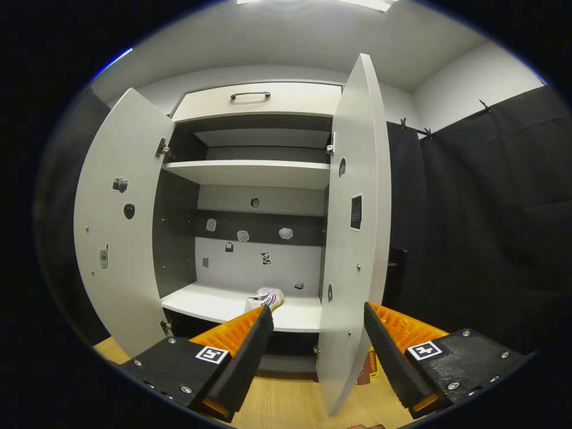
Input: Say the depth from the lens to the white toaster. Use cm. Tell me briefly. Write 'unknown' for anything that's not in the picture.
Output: unknown
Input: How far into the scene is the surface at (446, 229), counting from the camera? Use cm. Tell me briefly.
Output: It's roughly 67.7 cm from the lens.
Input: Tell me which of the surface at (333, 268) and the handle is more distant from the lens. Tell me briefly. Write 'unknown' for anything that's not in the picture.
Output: The handle is further away.
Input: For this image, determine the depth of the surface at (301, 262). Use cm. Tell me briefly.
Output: 68.7 cm or so.
